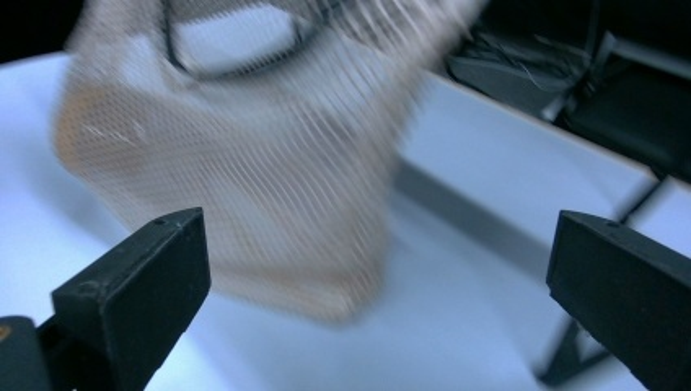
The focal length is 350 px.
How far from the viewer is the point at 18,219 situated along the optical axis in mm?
269

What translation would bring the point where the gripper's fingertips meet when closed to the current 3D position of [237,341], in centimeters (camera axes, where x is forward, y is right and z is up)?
(10.3, -7.4, -8.1)

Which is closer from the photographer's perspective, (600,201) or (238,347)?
(238,347)

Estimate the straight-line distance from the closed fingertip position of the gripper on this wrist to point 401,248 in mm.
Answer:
165

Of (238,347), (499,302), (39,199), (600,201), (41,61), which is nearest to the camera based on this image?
(238,347)

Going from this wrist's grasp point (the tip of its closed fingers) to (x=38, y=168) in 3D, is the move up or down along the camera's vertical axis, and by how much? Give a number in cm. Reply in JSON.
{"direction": "up", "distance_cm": 3.2}

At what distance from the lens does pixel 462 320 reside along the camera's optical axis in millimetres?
234

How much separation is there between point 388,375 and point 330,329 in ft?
0.14

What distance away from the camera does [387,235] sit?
0.28m

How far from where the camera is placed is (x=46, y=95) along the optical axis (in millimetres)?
378

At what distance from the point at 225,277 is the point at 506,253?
8.26 inches

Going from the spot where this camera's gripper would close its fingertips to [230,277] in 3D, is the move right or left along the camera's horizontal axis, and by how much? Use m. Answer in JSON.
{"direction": "left", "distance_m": 0.087}

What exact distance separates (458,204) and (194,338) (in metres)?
0.23

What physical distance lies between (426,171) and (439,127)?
0.250ft

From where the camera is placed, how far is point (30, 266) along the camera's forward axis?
242mm

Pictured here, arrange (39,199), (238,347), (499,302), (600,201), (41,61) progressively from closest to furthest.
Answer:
(238,347)
(499,302)
(39,199)
(600,201)
(41,61)

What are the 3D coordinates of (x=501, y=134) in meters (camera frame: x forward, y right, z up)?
(0.380, 0.170, 0.067)

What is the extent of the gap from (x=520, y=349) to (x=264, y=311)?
165 mm

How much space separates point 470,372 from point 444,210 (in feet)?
0.42

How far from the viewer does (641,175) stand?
0.35 m

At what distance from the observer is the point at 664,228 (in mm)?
301

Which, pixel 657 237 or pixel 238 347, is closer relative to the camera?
pixel 238 347

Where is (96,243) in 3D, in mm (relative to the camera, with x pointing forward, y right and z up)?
(257, -181, -34)

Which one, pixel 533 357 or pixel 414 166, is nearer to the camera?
pixel 533 357

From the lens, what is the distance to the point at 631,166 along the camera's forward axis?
1.165ft

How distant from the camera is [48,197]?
284 mm

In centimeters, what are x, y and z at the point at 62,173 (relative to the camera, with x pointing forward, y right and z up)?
(30.4, -24.4, 2.0)
